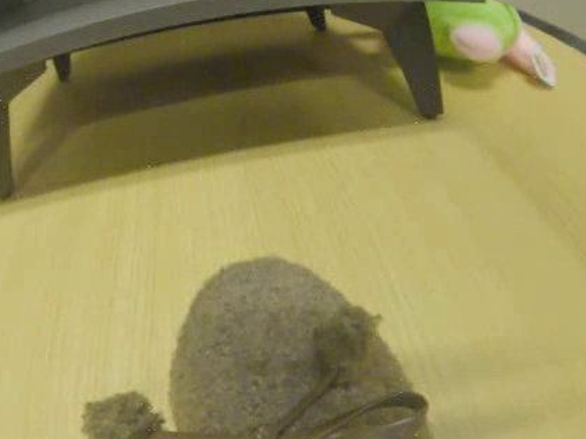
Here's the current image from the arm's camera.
Q: In terms of distance to the camera, which is greater: the spot at pixel (x=96, y=281) or the spot at pixel (x=116, y=345)? Answer in JSON.
A: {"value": "spot at pixel (x=96, y=281)"}
Q: In the actual world, the spot at pixel (x=96, y=281) is how far from the spot at pixel (x=167, y=134), in centimetres? Answer in JSON.
A: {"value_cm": 17.1}
Q: whether the spot at pixel (x=119, y=104) is farther from the viewer than the spot at pixel (x=279, y=181)
Answer in JSON.
A: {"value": true}
Q: Estimate the camera's range to the spot at pixel (x=402, y=231). (in centimetres) Answer in JSON.
A: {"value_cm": 24.3}
